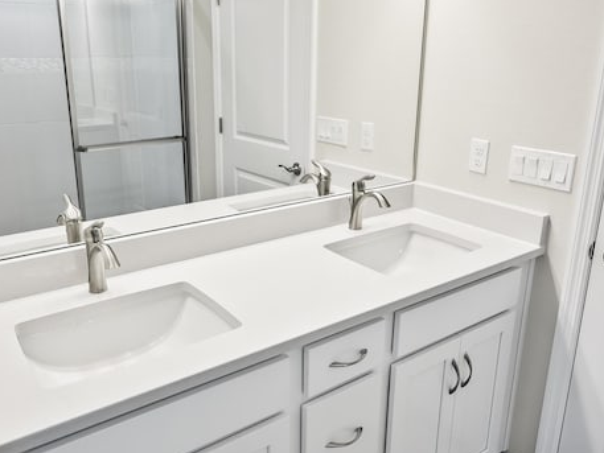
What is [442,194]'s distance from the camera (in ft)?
6.84

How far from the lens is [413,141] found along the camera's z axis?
2111 mm

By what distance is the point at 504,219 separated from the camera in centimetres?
190

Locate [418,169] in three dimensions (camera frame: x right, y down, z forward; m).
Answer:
(0.46, -0.23, 2.16)

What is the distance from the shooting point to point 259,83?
168cm

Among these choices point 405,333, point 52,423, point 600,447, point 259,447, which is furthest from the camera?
point 600,447

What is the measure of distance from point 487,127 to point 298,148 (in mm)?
652

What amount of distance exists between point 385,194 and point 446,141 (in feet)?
0.97

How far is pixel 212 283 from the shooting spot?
4.77 ft

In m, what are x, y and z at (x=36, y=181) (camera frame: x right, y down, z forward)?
(-0.63, -0.11, 1.24)

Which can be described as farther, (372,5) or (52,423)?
(372,5)

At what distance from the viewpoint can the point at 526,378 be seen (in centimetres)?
194

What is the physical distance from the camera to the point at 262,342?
1.16 meters

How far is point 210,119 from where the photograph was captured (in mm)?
1532

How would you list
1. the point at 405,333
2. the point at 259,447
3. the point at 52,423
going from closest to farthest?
1. the point at 52,423
2. the point at 259,447
3. the point at 405,333

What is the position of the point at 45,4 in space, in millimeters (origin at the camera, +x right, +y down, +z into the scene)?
(-569, -493, 1150)

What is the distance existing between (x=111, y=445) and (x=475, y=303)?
113cm

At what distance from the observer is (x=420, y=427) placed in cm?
163

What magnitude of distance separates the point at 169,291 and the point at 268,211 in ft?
1.63

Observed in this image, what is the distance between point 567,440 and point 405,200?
99cm

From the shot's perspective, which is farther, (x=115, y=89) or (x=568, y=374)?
(x=568, y=374)

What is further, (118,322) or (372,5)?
(372,5)

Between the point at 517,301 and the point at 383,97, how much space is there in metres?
0.87
